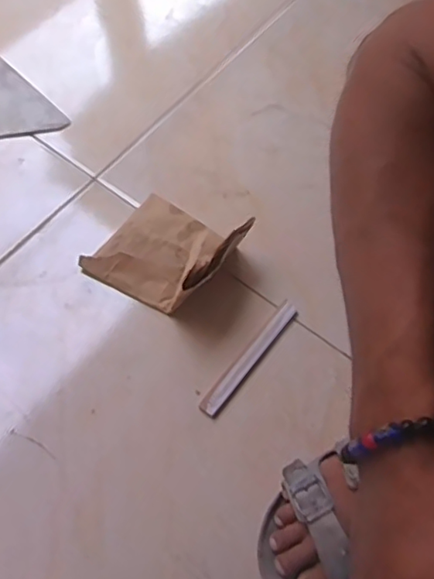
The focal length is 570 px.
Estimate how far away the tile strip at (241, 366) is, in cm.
61.1
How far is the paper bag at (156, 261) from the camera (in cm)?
62.6
